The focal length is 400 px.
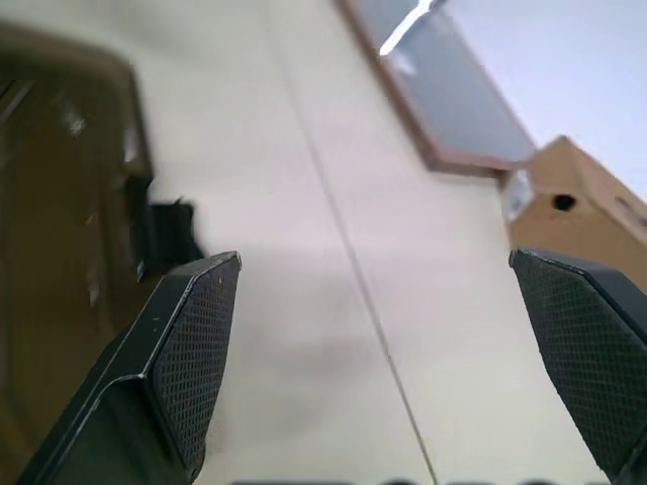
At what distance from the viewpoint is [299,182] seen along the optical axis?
0.263 meters

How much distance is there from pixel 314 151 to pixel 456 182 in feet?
0.595

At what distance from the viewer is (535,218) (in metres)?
0.364

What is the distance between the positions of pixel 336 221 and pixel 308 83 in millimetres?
148

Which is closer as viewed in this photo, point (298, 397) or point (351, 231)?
point (298, 397)

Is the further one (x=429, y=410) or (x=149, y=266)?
(x=429, y=410)

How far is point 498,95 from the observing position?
73.1 centimetres

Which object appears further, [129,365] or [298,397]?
[298,397]

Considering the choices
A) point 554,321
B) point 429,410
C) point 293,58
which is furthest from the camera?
point 293,58

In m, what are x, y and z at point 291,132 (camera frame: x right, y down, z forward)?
(-0.020, -0.079, 0.289)

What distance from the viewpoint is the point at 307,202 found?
0.843 ft

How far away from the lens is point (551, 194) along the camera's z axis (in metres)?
0.353

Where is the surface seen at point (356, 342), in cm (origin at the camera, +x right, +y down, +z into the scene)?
(2.0, 5.4, 21.6)

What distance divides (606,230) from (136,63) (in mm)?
394

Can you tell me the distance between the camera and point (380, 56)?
17.56 inches

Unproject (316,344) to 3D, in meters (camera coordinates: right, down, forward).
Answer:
(-0.001, 0.051, 0.200)

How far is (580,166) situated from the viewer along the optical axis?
396 millimetres

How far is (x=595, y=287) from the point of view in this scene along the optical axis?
0.233 feet

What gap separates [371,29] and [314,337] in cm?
42.3

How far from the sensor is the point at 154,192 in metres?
0.186

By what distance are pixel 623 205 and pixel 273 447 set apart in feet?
1.406

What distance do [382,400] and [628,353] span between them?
0.157 meters

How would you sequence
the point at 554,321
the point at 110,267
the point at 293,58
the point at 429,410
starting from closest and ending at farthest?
the point at 554,321
the point at 110,267
the point at 429,410
the point at 293,58
